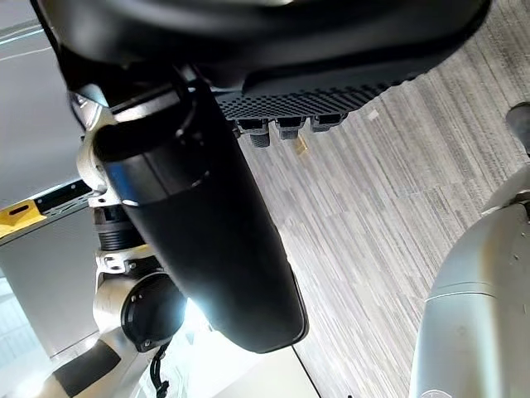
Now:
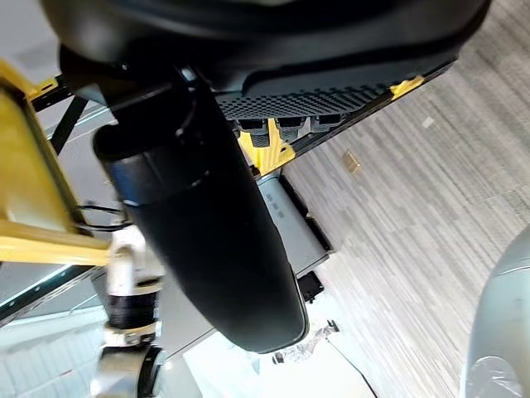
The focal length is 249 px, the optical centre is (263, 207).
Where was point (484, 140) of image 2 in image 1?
[418, 140]
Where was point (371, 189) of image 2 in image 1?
[314, 173]
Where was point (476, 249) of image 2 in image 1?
[395, 237]
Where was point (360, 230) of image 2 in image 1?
[301, 211]
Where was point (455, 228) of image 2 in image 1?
[381, 217]
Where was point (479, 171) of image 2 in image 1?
[408, 168]
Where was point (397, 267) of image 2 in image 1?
[329, 248]
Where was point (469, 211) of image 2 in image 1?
[395, 204]
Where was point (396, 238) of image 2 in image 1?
[331, 221]
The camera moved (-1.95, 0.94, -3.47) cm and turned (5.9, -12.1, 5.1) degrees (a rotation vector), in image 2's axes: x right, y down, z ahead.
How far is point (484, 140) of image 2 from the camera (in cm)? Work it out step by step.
Same point in image 1: (418, 140)
Lens distortion: small
Without the rotation = (418, 140) rotated by (-5.9, 12.1, -5.1) degrees = (490, 140)
Parallax in x = 490 - 484 = 6 px, too small to triangulate
Estimated depth ≈ 67.6 cm
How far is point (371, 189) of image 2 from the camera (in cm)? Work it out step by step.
Same point in image 1: (314, 173)
Lens distortion: small
Without the rotation = (314, 173) rotated by (-5.9, 12.1, -5.1) degrees = (369, 190)
Parallax in x = 369 - 371 = -2 px, too small to triangulate
Estimated depth ≈ 128.1 cm
